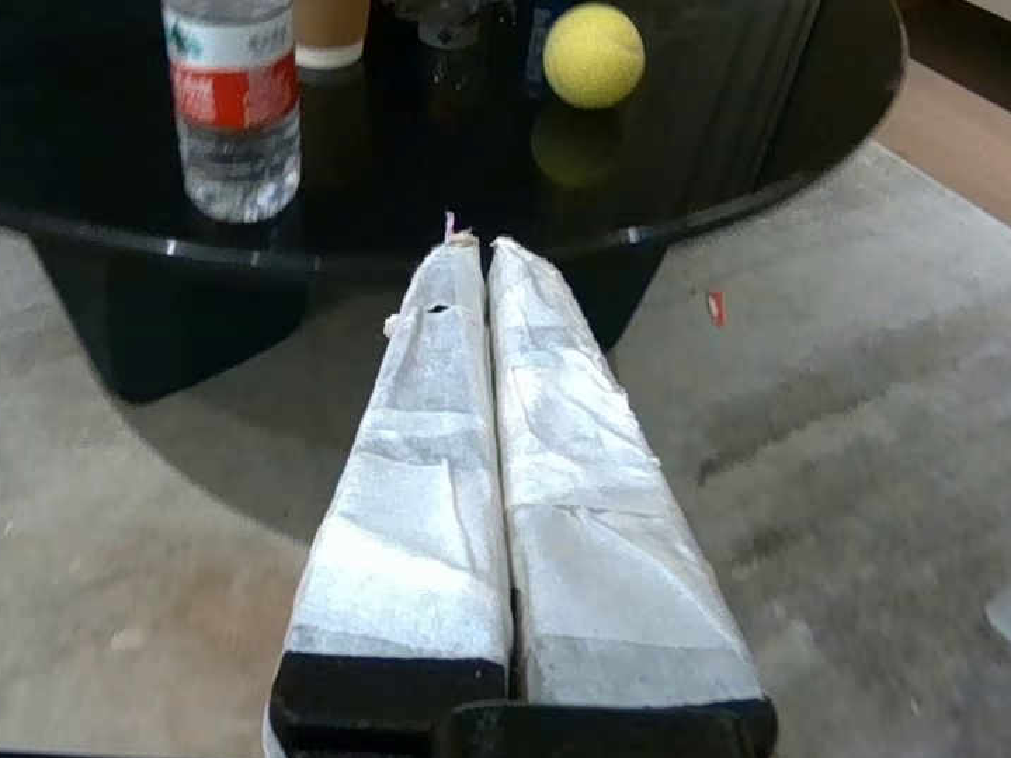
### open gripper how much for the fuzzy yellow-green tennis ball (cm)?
6 centimetres

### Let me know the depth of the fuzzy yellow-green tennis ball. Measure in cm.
58 centimetres

